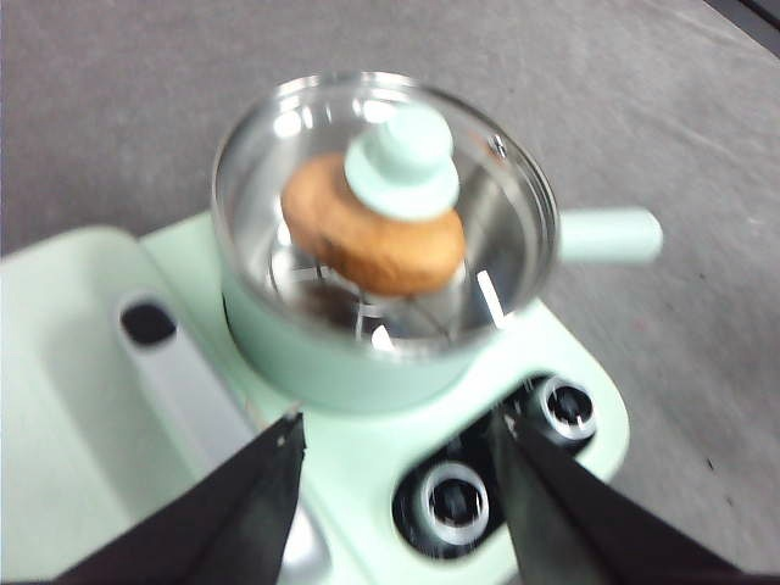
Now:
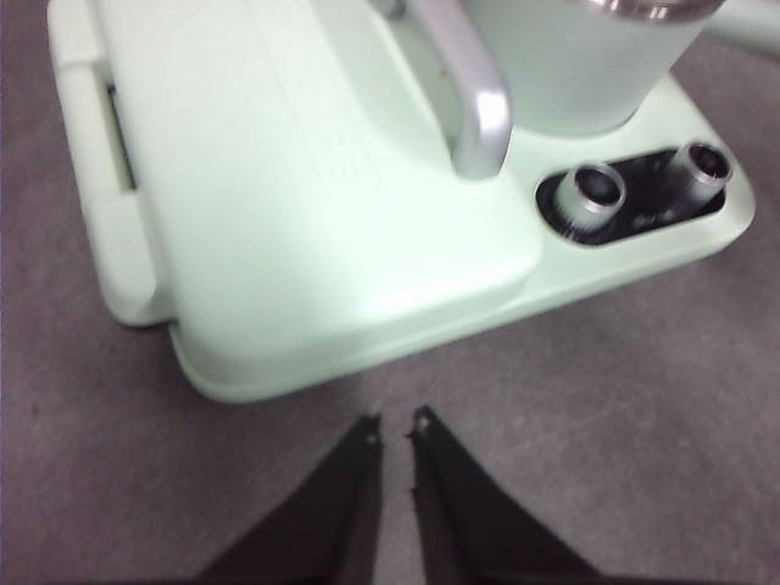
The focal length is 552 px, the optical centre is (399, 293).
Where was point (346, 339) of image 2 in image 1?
out of view
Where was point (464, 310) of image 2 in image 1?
out of view
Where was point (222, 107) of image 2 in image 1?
out of view
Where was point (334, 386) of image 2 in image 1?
out of view
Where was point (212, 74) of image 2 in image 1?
out of view
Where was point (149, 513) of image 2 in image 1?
out of view
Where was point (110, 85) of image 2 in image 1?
out of view
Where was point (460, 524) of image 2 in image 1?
on the gripper
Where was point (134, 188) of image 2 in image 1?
out of view
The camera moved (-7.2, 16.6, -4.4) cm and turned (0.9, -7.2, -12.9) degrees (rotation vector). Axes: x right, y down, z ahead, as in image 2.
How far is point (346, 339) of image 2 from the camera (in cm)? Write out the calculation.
Same point in image 1: out of view, so can't triangulate
Depth by eye: about 22.7 cm
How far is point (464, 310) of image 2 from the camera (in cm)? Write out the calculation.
Same point in image 1: out of view, so can't triangulate
Depth by eye: about 25.2 cm
